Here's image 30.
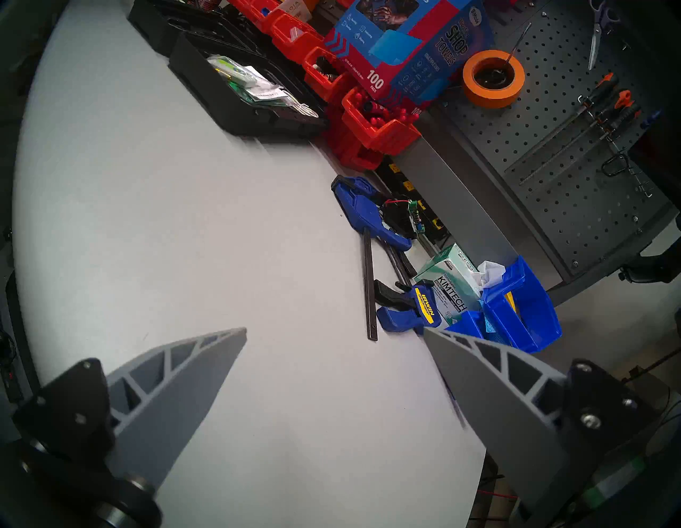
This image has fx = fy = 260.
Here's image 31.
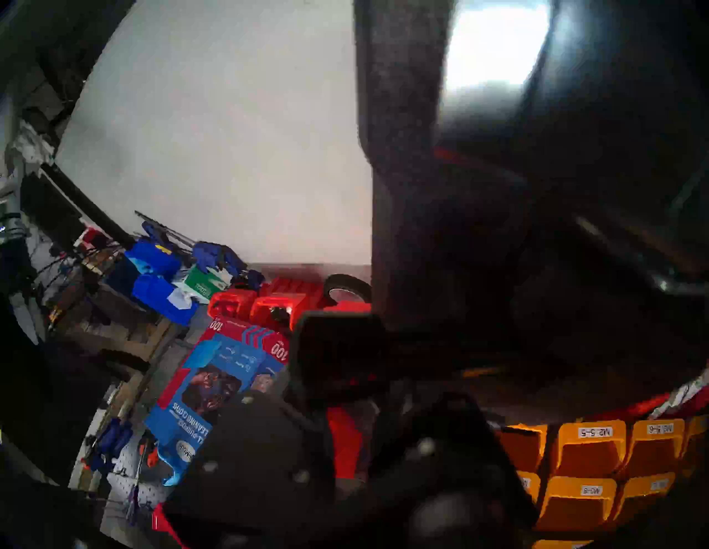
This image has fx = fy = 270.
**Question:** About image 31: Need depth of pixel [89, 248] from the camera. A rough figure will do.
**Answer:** 86 centimeters.

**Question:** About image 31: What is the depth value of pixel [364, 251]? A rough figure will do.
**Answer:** 44 centimeters.

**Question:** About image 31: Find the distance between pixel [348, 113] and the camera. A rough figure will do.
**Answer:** 26 centimeters.

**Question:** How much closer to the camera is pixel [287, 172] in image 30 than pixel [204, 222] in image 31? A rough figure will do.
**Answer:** 15 centimeters.

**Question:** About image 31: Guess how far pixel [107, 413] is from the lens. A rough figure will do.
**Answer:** 87 centimeters.

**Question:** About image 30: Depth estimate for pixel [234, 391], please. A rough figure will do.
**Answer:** 17 centimeters.

